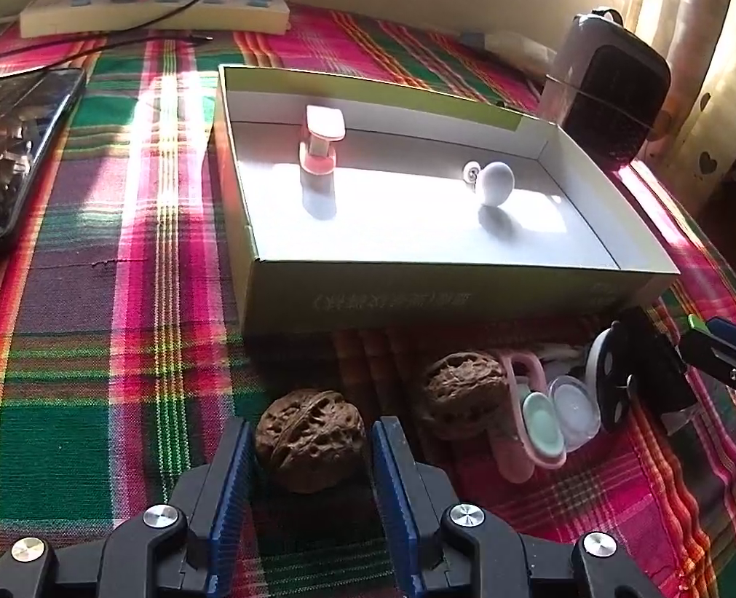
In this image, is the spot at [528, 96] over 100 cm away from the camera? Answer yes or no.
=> No.
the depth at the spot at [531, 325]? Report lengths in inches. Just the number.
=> 7.6
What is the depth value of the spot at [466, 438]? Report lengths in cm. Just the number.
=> 14.7
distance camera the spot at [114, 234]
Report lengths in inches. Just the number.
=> 6.1
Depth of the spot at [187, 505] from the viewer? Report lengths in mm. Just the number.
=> 77
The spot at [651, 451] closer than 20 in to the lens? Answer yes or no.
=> Yes.
